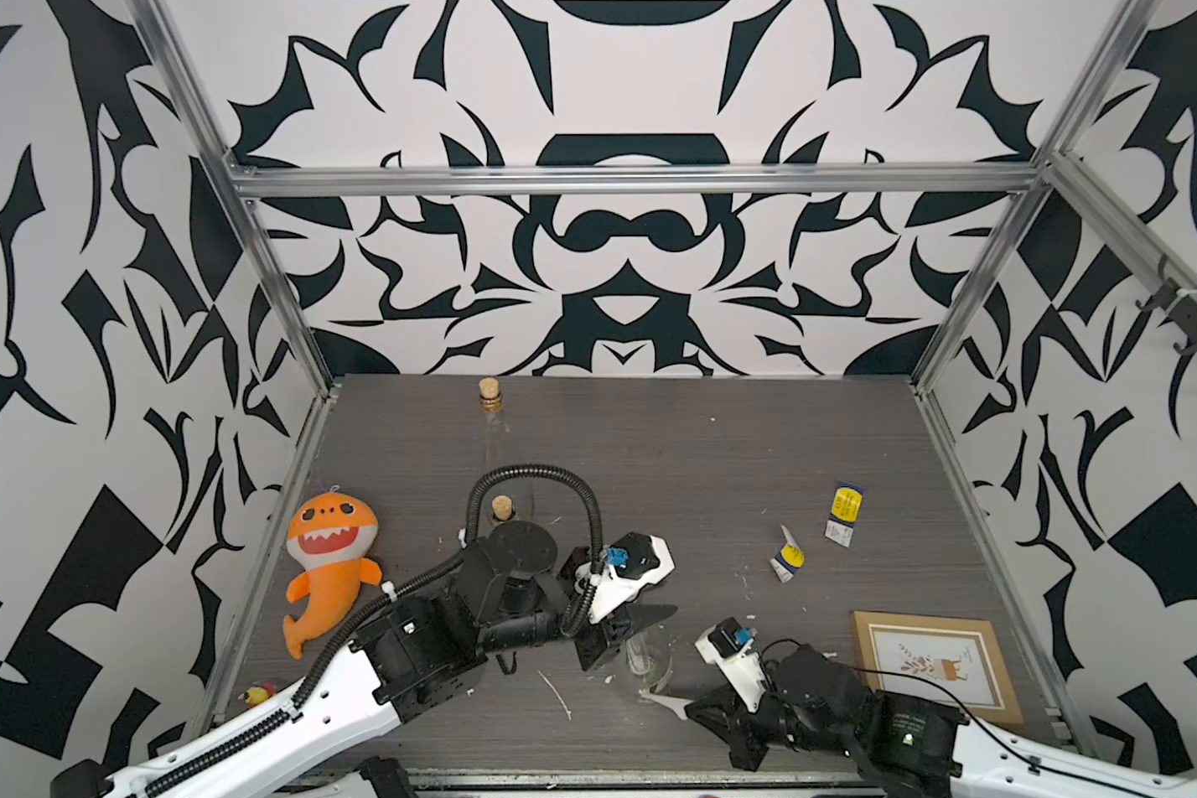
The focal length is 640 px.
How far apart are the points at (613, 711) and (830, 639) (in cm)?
32.9
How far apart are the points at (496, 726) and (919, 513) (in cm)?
74.8
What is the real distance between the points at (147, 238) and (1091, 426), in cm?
125.0
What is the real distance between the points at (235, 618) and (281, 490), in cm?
23.6
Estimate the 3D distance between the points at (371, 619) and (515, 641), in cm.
11.9
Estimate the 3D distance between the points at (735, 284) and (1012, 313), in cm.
44.3
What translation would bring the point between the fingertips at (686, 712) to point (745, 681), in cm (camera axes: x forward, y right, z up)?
-7.1, 5.3, 6.3
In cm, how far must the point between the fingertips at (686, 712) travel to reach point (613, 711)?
13.0
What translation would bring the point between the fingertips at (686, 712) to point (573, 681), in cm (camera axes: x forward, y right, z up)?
11.1, -13.9, -0.3
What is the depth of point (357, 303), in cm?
113.7
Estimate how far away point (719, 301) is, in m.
1.140
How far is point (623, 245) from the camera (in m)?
1.047
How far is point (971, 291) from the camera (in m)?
1.089
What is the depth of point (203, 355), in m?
0.904
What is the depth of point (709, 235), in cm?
103.5
